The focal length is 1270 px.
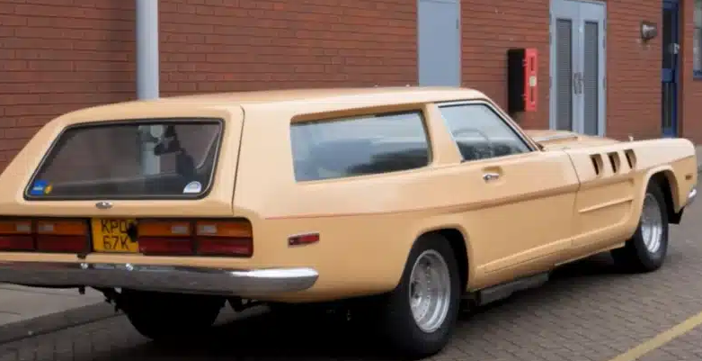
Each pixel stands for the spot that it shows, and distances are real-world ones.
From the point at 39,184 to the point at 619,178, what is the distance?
406cm

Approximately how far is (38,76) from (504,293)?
4.54 meters

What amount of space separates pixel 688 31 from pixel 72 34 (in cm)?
1458

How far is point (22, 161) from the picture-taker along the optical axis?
6.76 m

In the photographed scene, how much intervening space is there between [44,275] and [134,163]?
72 cm

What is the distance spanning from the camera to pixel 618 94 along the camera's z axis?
19927mm

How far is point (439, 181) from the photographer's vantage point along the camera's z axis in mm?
6864

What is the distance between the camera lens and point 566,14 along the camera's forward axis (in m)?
18.4

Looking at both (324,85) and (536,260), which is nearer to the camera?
(536,260)

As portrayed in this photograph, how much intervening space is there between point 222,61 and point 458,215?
5.59 metres

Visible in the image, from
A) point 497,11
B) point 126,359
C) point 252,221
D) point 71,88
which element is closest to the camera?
point 252,221

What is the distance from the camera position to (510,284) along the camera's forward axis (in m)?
7.59

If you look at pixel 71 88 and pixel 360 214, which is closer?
pixel 360 214

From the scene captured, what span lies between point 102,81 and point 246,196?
16.9ft

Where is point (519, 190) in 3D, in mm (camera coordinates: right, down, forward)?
(1006, 59, 7519)

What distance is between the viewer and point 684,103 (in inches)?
871

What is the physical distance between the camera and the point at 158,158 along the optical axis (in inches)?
254

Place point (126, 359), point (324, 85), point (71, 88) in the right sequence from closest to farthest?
point (126, 359)
point (71, 88)
point (324, 85)

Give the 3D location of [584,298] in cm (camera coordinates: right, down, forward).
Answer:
(158, 79, 850)

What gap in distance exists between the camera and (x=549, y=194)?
7816 mm

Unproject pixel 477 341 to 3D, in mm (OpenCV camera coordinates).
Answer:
(729, 926, 7262)

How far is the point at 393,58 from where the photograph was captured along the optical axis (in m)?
14.6
